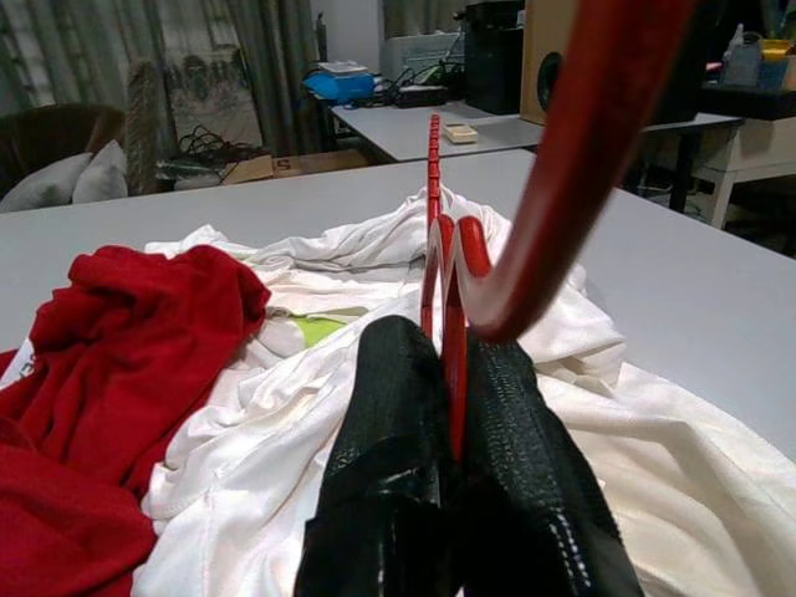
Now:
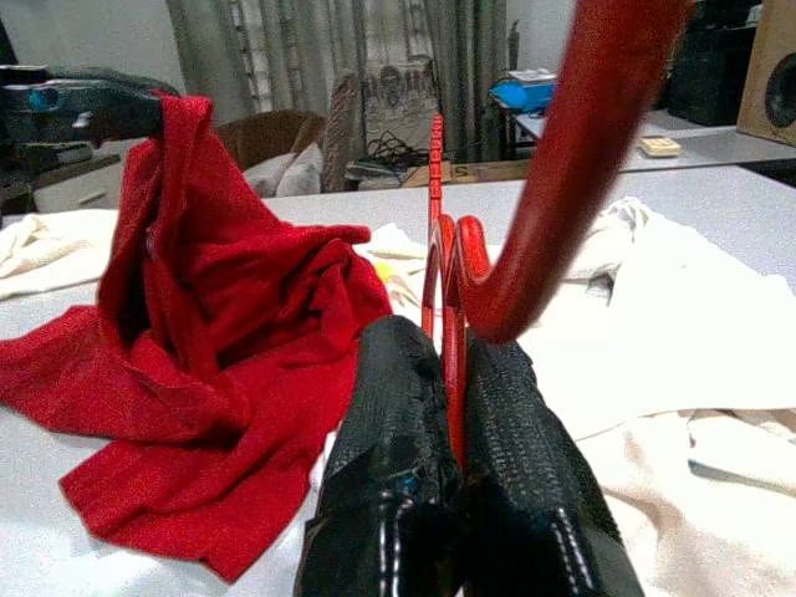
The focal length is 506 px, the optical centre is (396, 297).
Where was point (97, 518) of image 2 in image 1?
out of view
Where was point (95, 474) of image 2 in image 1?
out of view
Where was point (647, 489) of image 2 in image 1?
hidden
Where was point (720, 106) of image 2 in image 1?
[506, 97]
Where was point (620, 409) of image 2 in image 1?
hidden
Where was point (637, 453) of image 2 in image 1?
hidden
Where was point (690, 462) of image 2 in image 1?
hidden
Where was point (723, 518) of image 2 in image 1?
hidden
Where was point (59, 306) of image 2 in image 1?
out of view
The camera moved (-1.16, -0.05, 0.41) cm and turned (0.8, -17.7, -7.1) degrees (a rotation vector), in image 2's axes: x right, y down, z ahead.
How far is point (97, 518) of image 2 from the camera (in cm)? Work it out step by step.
Match in image 1: out of view, so can't triangulate
Depth by eye ≈ 24.2 cm
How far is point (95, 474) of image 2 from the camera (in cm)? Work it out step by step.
Match in image 1: out of view, so can't triangulate
Depth by eye ≈ 27.2 cm
